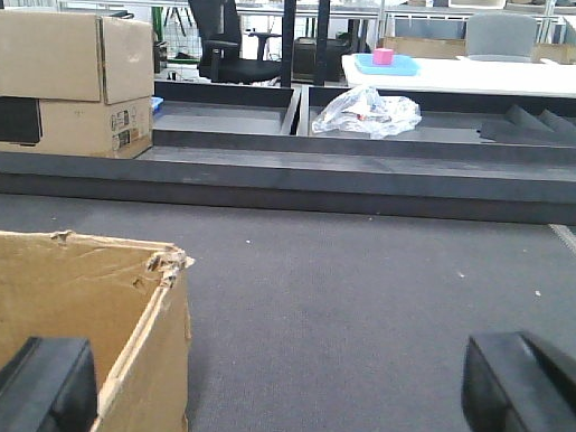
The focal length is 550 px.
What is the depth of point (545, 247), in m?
0.840
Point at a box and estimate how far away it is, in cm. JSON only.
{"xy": [10, 82], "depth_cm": 88.0}
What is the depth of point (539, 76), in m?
2.178
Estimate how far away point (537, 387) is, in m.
0.088
